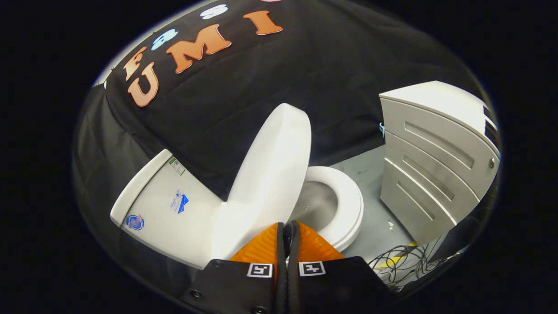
Operator: Could you estimate how far the point at [270, 232] is from the camera?
Robot: About 119 millimeters
Operator: What distance is the uncovered white oval toilet seat at [349, 204] from the camera at?
Robot: About 309 millimeters
Operator: Now determine: the grey floor at [370, 170] or the point at [210, 72], which is farther from the camera?
Robot: The grey floor at [370, 170]
Operator: Say the depth of the point at [402, 140].
Robot: About 324 millimeters
Operator: Relative to the point at [344, 200], how far back does the point at [260, 120] sit?
Robot: About 632 millimeters
Operator: Taking depth into account, what's the distance between the grey floor at [370, 170] and the uncovered white oval toilet seat at [349, 204]?
Robot: About 779 millimeters
Operator: Determine whether the point at [386, 127] is positioned farther from the camera than the point at [183, 97].
Robot: No
Operator: Based on this photo, what's the distance between the point at [386, 127] and the point at [270, 232]?
Robot: About 473 millimeters
